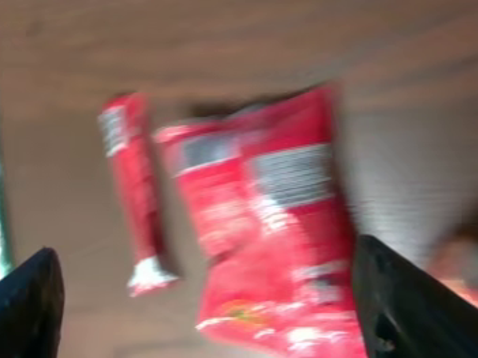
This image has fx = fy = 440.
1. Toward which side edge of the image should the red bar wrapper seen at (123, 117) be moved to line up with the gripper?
right
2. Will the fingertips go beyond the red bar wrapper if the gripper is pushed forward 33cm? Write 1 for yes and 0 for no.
1
